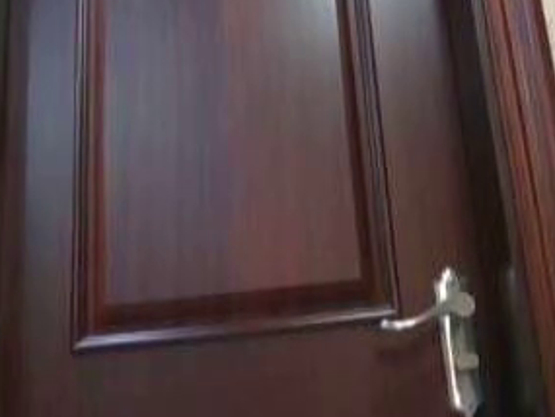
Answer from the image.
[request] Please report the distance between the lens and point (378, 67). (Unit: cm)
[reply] 96.9 centimeters
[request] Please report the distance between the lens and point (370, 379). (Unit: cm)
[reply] 84.8 centimeters
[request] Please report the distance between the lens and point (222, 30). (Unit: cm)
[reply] 100.0 centimeters
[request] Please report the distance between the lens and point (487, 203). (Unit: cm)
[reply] 85.9 centimeters
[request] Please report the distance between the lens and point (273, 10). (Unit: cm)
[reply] 100.6 centimeters
